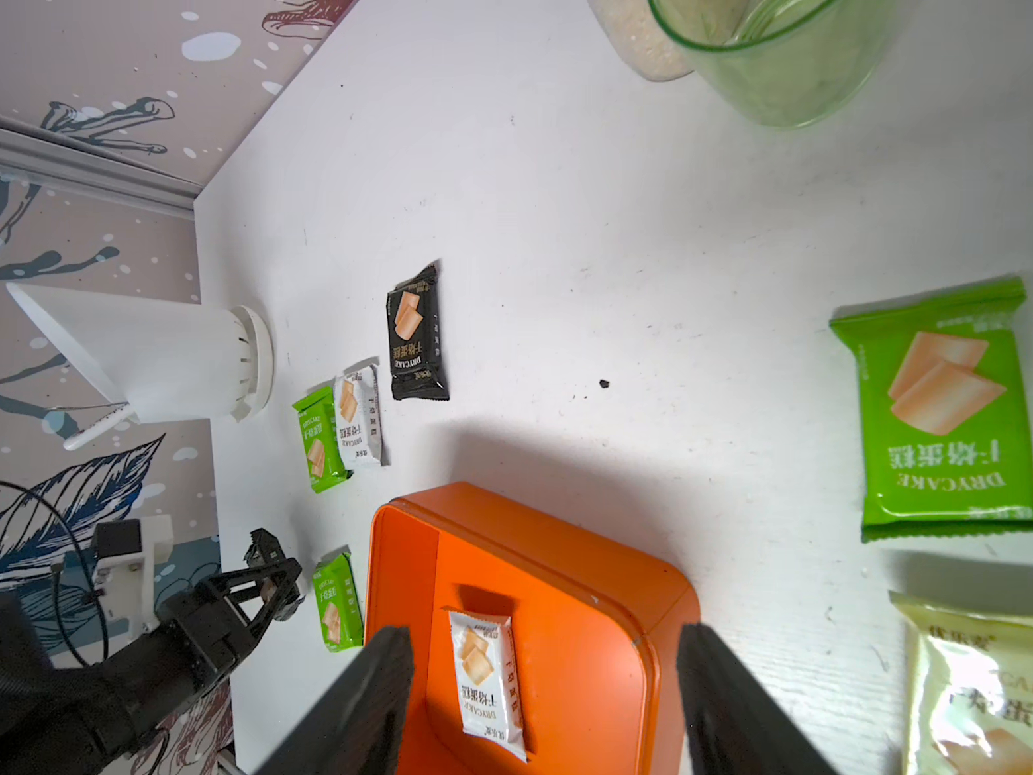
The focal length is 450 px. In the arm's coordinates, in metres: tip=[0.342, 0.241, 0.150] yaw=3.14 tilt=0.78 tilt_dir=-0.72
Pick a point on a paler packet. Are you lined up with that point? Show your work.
Paler packet: pixel (1004, 674)
Going straight down, the gripper lands at: (720, 516)
Error right in the picture ~ 0.090 m
Error up in the picture ~ -0.032 m
Picture right, in the arm's axes = (cos(yaw), sin(yaw)) = (cos(3.14), sin(3.14)) = (-1.000, 0.002)
Picture up, in the arm's axes = (-sin(yaw), cos(yaw)) = (-0.002, -1.000)
Move = error right * picture right + error up * picture up = 0.090 * (-1.000, 0.002) + (-0.032) * (-0.002, -1.000) = (-0.090, 0.032) m
Goal = tip + move = (0.342, 0.241) + (-0.090, 0.032) = (0.252, 0.273) m
Length of the move = sqrt((-0.090)**2 + 0.032**2) = 0.096 m
Lined up (within 0.02 m)? 0.096 >= 0.02, so no
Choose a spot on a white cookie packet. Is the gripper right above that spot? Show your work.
White cookie packet: pixel (479, 633)
Going straight down, the gripper lands at: (720, 516)
Error right in the picture ~ -0.140 m
Error up in the picture ~ -0.085 m
Picture right, in the arm's axes = (cos(yaw), sin(yaw)) = (cos(3.14), sin(3.14)) = (-1.000, 0.002)
Picture up, in the arm's axes = (-sin(yaw), cos(yaw)) = (-0.002, -1.000)
Move = error right * picture right + error up * picture up = -0.140 * (-1.000, 0.002) + (-0.085) * (-0.002, -1.000) = (0.140, 0.085) m
Goal = tip + move = (0.342, 0.241) + (0.140, 0.085) = (0.482, 0.326) m
Length of the move = sqrt(0.140**2 + 0.085**2) = 0.164 m
Lined up (within 0.02 m)? 0.164 >= 0.02, so no
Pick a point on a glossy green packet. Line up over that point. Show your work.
Glossy green packet: pixel (951, 481)
Going straight down, the gripper lands at: (720, 516)
Error right in the picture ~ 0.078 m
Error up in the picture ~ 0.025 m
Picture right, in the arm's axes = (cos(yaw), sin(yaw)) = (cos(3.14), sin(3.14)) = (-1.000, 0.002)
Picture up, in the arm's axes = (-sin(yaw), cos(yaw)) = (-0.002, -1.000)
Move = error right * picture right + error up * picture up = 0.078 * (-1.000, 0.002) + 0.025 * (-0.002, -1.000) = (-0.078, -0.025) m
Goal = tip + move = (0.342, 0.241) + (-0.078, -0.025) = (0.264, 0.216) m
Length of the move = sqrt((-0.078)**2 + (-0.025)**2) = 0.082 m
Lined up to begin with (within 0.02 m)? 0.082 >= 0.02, so no
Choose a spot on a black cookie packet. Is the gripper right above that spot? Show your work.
Black cookie packet: pixel (412, 302)
Going straight down, the gripper lands at: (720, 516)
Error right in the picture ~ -0.203 m
Error up in the picture ~ 0.115 m
Picture right, in the arm's axes = (cos(yaw), sin(yaw)) = (cos(3.14), sin(3.14)) = (-1.000, 0.002)
Picture up, in the arm's axes = (-sin(yaw), cos(yaw)) = (-0.002, -1.000)
Move = error right * picture right + error up * picture up = -0.203 * (-1.000, 0.002) + 0.115 * (-0.002, -1.000) = (0.203, -0.115) m
Goal = tip + move = (0.342, 0.241) + (0.203, -0.115) = (0.545, 0.126) m
Length of the move = sqrt(0.203**2 + (-0.115)**2) = 0.233 m
Lined up (within 0.02 m)? 0.233 >= 0.02, so no
